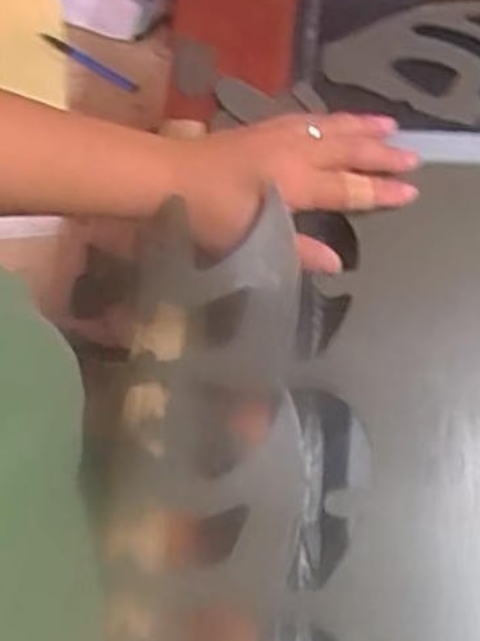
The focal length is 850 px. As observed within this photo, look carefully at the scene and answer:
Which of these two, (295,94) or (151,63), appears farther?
(151,63)

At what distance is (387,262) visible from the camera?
512 millimetres

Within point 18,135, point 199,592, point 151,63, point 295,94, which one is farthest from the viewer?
point 151,63

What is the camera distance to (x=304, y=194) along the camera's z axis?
0.510 metres

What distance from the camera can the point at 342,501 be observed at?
0.453 meters

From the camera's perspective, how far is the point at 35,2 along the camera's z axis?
3.289ft

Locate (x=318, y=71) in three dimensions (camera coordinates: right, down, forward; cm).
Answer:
(5.6, -18.0, 62.7)

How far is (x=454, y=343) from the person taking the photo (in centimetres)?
49.2

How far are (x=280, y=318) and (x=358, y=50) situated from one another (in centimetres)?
24.8

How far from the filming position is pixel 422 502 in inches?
18.08

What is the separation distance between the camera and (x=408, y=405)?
1.580ft

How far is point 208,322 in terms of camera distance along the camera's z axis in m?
0.497

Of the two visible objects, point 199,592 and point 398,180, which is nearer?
point 199,592

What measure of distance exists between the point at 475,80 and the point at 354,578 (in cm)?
36.9

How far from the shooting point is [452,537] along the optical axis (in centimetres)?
45.1

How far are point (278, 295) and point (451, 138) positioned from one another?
0.168 m

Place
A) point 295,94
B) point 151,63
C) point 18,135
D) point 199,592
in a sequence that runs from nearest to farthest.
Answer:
1. point 199,592
2. point 18,135
3. point 295,94
4. point 151,63

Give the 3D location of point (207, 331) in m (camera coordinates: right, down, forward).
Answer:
(-0.019, 0.007, 0.497)

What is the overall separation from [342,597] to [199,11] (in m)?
0.451

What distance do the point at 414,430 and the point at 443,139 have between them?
0.644ft

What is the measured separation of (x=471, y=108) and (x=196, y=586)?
382 millimetres

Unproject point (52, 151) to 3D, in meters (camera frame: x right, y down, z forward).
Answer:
(-0.108, -0.097, 0.498)

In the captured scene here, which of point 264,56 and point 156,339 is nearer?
point 156,339
